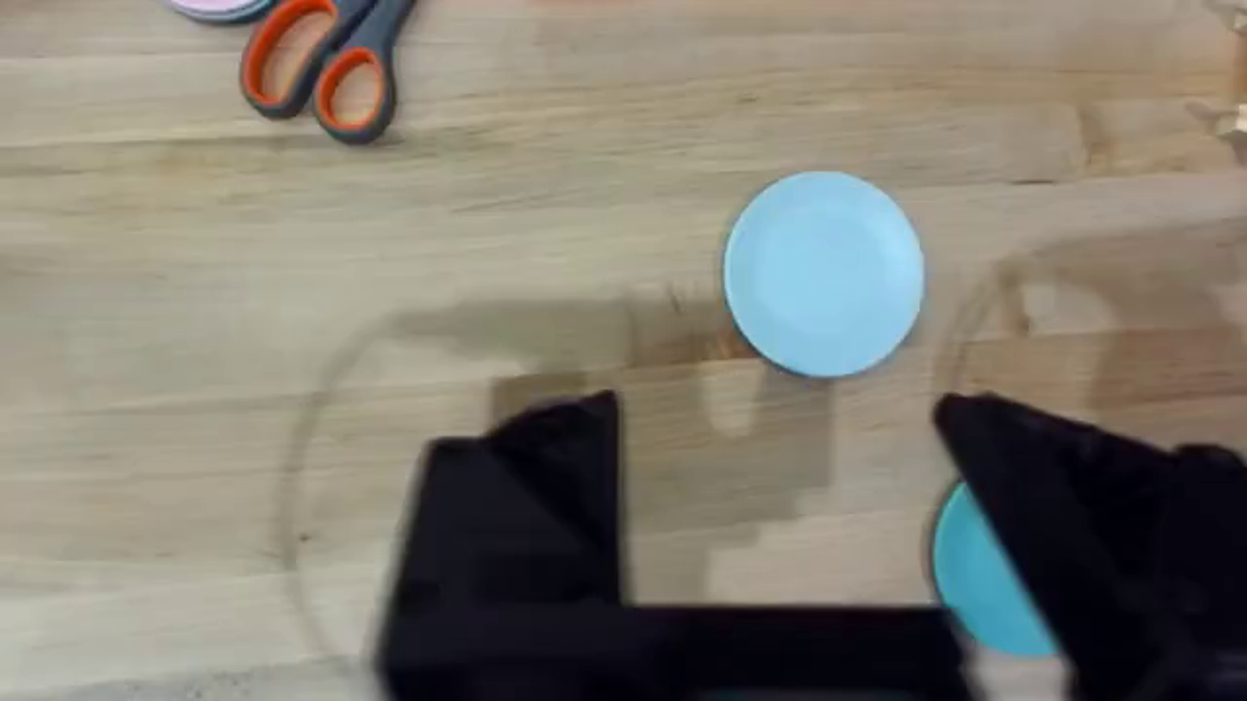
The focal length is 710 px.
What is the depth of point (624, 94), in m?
0.40
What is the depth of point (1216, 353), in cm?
42.7
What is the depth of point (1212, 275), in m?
0.43
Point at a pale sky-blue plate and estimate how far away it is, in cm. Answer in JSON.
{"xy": [825, 252], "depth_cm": 40.0}
